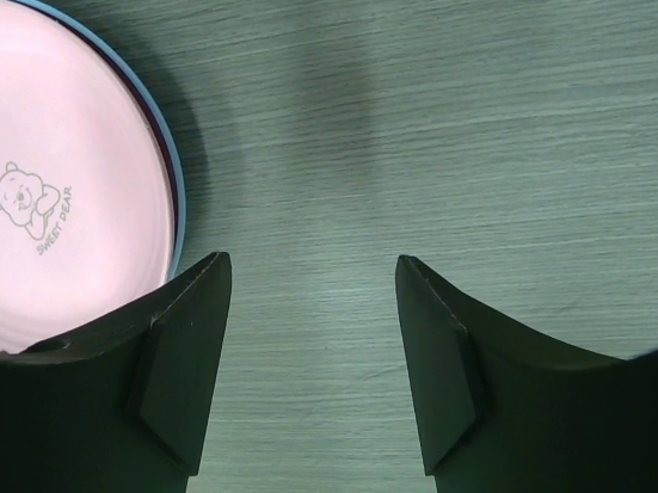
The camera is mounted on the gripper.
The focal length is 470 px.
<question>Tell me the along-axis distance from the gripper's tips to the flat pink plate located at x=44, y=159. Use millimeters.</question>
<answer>Counting only the direction the gripper points, the flat pink plate located at x=44, y=159 is ahead of the jaw tips by 90 millimeters.</answer>
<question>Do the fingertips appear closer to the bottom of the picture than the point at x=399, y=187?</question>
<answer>Yes.</answer>
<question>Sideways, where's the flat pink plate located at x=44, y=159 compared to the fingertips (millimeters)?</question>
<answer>For the fingers to line up with the flat pink plate located at x=44, y=159, the hand should shift 140 millimeters to the left.</answer>
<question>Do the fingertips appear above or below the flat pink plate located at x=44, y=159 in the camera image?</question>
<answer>In the camera image, the fingertips are below the flat pink plate located at x=44, y=159.</answer>
